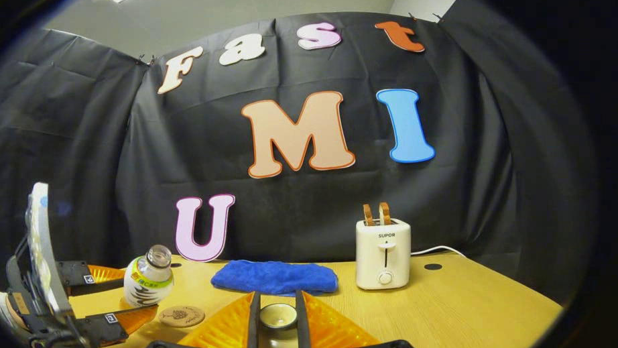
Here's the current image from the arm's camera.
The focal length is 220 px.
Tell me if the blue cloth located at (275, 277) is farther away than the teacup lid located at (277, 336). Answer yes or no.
Yes
